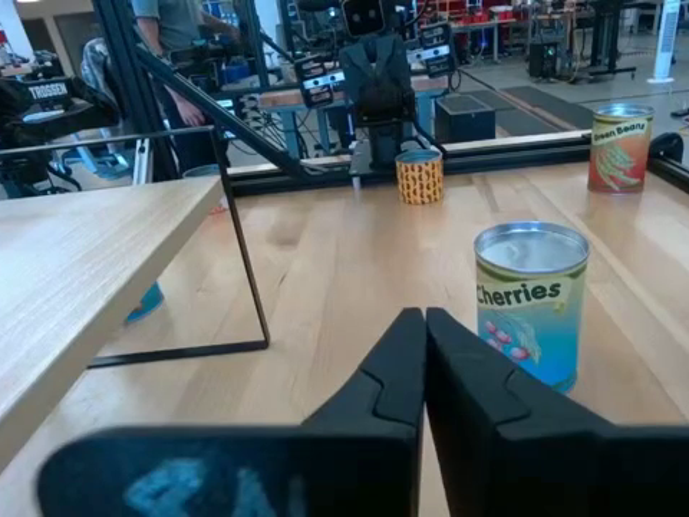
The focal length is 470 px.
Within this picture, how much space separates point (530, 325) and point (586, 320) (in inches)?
4.73

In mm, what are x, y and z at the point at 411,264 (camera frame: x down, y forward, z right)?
(7, 481, 71)

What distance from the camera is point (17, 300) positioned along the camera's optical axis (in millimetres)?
199

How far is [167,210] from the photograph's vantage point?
277mm

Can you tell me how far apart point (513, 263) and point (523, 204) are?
33.4 cm

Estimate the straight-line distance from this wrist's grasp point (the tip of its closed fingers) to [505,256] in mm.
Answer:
188

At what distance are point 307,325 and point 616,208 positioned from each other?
38.7 centimetres

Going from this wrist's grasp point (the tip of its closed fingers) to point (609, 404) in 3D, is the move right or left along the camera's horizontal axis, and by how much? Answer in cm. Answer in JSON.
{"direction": "right", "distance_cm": 14.8}

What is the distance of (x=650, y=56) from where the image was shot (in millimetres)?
3773

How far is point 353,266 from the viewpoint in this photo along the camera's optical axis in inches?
19.62

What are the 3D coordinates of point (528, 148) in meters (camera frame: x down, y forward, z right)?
(-0.176, 0.725, 0.297)

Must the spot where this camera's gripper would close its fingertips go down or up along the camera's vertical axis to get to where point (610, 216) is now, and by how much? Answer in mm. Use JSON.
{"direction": "up", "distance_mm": 66}

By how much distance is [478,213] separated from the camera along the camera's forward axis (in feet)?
1.876

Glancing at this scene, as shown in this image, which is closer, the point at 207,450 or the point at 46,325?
the point at 207,450

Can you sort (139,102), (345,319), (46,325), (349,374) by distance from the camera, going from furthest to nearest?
(139,102) > (345,319) > (349,374) > (46,325)

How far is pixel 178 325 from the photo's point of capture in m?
0.448

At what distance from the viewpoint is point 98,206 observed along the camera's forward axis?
30.3 centimetres

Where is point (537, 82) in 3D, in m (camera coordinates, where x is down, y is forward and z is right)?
(-1.386, 3.539, 1.525)

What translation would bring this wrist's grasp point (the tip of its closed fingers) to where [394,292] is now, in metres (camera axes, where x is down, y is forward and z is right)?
(0.014, 0.330, 0.029)

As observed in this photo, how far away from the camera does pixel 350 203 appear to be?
67.2cm

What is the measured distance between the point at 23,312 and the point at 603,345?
34.6 cm

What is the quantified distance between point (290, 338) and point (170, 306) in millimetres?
154

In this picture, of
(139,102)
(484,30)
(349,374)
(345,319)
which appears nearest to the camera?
(349,374)

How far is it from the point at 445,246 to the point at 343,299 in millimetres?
139

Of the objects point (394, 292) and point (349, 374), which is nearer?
point (349, 374)

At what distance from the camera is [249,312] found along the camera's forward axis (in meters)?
0.448

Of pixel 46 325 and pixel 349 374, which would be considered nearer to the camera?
pixel 46 325
